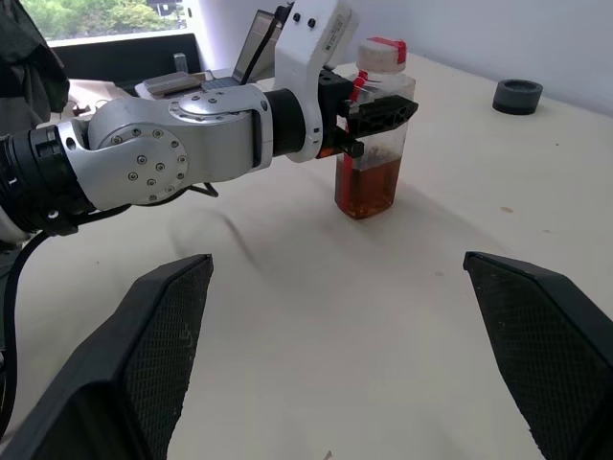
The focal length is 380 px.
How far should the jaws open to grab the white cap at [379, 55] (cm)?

About 2.8 cm.

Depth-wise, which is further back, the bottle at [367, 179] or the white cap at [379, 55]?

I'd go with the bottle.

